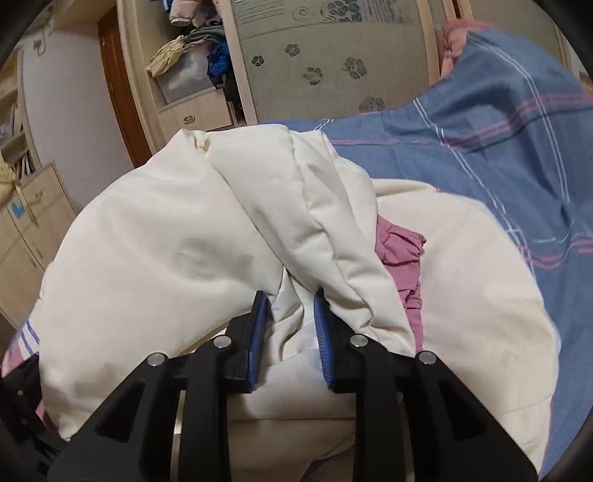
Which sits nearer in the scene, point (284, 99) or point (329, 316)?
point (329, 316)

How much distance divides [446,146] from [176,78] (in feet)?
3.883

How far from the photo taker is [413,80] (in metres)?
0.643

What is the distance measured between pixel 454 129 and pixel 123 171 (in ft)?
7.377

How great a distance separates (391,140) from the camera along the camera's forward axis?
15.64 inches

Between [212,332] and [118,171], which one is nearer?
[212,332]

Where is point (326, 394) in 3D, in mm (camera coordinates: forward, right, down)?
(75, 13, 61)

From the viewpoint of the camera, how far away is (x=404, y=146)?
14.18 inches

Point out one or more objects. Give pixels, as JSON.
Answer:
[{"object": "blue striped cover", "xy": [500, 148]}]

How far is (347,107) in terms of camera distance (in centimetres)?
78.3

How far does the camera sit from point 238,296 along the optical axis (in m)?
0.110

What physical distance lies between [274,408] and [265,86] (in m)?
0.990

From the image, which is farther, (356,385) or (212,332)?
(212,332)

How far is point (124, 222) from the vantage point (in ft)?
0.377

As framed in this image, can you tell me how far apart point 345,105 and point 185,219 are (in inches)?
35.06

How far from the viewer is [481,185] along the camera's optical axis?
0.755 ft

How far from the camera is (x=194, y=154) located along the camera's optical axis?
0.136m

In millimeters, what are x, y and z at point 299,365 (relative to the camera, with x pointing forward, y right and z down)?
(87, 3, 52)
